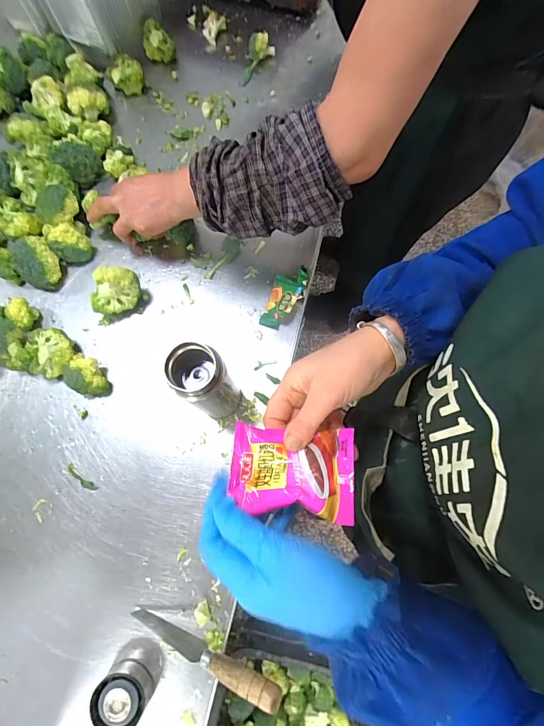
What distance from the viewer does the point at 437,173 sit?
612mm

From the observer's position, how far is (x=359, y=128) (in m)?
0.36

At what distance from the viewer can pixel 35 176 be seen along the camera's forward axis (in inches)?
22.62

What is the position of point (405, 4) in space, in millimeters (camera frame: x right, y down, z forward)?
(105, -280, 296)

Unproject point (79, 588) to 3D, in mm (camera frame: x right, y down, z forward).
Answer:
(-254, 299, 456)

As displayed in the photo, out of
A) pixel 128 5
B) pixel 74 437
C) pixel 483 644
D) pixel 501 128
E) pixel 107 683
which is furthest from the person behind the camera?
pixel 128 5

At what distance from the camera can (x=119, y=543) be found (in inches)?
18.66

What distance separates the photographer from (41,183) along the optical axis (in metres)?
0.57

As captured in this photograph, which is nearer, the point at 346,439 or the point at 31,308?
the point at 346,439

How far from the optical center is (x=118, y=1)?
2.021 feet

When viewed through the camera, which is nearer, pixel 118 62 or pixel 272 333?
pixel 272 333

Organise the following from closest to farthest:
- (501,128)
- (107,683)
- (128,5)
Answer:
1. (107,683)
2. (501,128)
3. (128,5)

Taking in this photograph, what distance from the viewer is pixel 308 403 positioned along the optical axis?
0.931ft

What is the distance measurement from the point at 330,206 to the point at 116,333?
0.37 meters

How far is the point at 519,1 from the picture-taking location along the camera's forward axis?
386 millimetres

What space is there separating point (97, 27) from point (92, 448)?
0.67m

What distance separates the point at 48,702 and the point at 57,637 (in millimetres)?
70

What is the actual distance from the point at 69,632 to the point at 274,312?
506 mm

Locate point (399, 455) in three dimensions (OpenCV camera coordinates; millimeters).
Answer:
(139, 101, 385)

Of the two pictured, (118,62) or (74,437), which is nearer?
(74,437)

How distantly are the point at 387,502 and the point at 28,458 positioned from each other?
491mm

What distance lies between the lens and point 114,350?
551 millimetres

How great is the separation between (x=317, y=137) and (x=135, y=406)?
411mm
